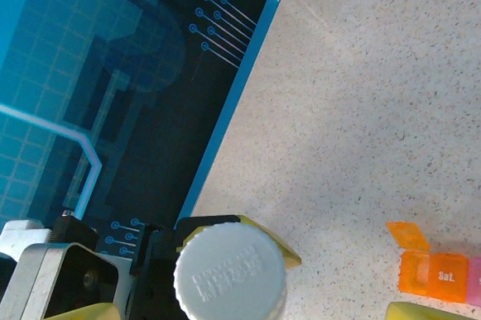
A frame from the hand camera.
Question: Say the gripper slides left. Does it end up farther from the orange lid?
Answer: yes

Question: Horizontally, is the containers seen at 449,278 on the left of the gripper?
Answer: no

